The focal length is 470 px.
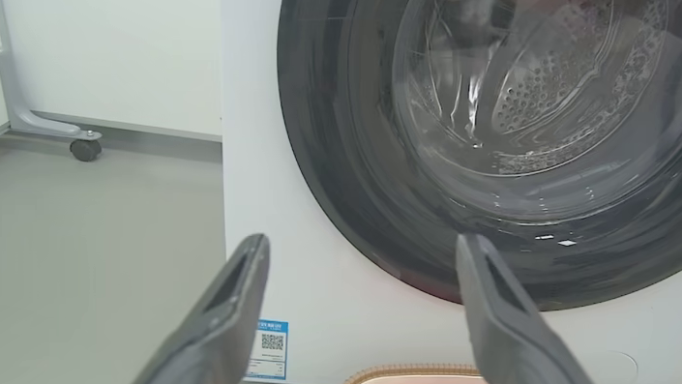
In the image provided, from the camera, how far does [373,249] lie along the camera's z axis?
0.49 metres

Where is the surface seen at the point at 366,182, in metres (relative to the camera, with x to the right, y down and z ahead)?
(0.026, -0.008, 0.469)

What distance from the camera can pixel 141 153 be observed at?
1289 mm

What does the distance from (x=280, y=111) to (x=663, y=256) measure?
426mm

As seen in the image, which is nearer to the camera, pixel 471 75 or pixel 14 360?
pixel 471 75

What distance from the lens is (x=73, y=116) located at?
123.5 cm

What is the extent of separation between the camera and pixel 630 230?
0.49 meters

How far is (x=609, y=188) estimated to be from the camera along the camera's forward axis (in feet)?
1.62

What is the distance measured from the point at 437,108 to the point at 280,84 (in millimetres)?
159

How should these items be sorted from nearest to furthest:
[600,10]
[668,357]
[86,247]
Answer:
[600,10], [668,357], [86,247]

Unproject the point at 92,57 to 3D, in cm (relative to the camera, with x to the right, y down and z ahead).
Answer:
(-58.1, -31.3, 115.7)

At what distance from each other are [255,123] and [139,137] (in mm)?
915

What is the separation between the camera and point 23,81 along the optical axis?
47.09 inches

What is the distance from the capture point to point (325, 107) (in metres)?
0.44

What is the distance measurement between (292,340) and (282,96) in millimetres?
323

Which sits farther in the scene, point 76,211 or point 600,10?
point 76,211

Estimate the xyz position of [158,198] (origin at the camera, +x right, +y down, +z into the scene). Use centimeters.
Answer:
(-40.9, 1.8, 108.6)

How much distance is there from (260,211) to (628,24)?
40.6 cm

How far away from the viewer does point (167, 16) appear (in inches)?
43.28

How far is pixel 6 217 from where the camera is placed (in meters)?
0.95

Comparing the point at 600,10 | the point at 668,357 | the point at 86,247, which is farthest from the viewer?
the point at 86,247

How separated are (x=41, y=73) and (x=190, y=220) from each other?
55.3 cm

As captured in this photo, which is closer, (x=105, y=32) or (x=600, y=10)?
(x=600, y=10)
